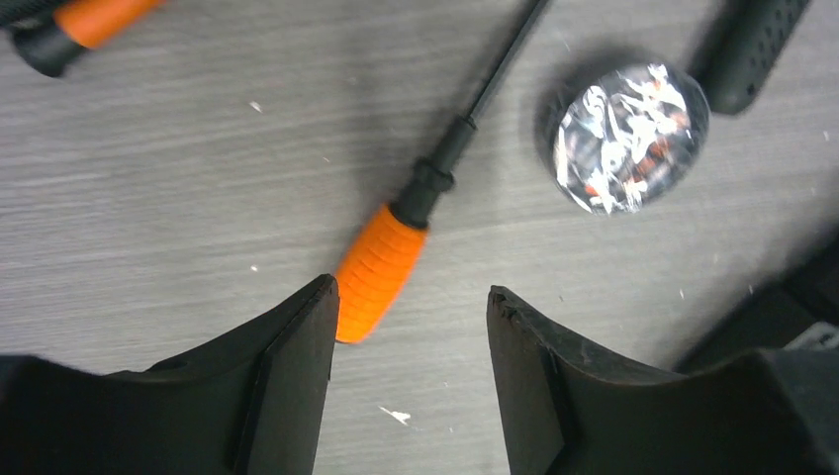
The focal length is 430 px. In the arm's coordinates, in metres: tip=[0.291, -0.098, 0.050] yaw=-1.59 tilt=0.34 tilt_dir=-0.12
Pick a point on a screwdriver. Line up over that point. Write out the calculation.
Screwdriver: at (383, 254)
Going straight down, the gripper lands at: (409, 260)
Gap right in the image ≈ -0.010 m
Gap up in the image ≈ 0.003 m
Image right, in the arm's axes = (cos(yaw), sin(yaw)) = (cos(-1.59), sin(-1.59)) = (-0.019, -1.000)
Image up, in the arm's axes = (-sin(yaw), cos(yaw)) = (1.000, -0.019)
Move = gap right * image right + gap up * image up = -0.010 * (-0.019, -1.000) + 0.003 * (1.000, -0.019) = (0.003, 0.010) m
New position = tip + move = (0.291, -0.098) + (0.003, 0.010) = (0.294, -0.088) m
Distance to move = sqrt(0.003^2 + 0.010^2) = 0.010 m
Already lined up (within 0.02 m)? 0.010 < 0.02, so yes
